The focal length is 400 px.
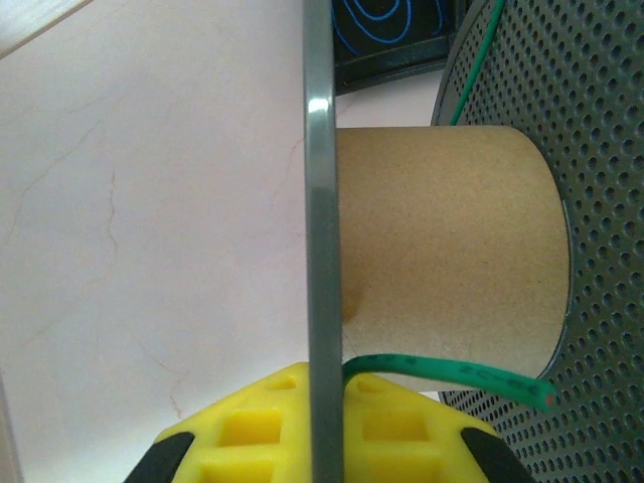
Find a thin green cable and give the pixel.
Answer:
(453, 370)

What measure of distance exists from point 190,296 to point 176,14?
12.45 inches

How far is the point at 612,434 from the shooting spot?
88 millimetres

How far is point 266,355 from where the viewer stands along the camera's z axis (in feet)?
1.21

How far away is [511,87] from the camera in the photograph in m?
0.13

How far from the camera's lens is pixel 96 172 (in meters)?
0.44

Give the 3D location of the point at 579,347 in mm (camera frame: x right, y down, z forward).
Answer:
(64, 26, 97)

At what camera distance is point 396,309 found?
0.329 feet

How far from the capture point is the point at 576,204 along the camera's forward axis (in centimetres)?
9.8

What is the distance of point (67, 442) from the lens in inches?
15.98

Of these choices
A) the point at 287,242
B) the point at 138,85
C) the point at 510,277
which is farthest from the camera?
the point at 138,85

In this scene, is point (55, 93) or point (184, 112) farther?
point (55, 93)

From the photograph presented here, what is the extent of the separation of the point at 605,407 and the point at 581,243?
0.125 feet

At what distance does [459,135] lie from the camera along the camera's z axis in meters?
0.12

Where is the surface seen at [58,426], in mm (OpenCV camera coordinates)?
(-277, 194, 411)

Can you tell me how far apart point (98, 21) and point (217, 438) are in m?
0.56

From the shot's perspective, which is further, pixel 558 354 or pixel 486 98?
pixel 486 98

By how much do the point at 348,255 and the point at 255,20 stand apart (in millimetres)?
405

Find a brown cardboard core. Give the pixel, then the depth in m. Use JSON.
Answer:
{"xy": [443, 231], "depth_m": 0.102}
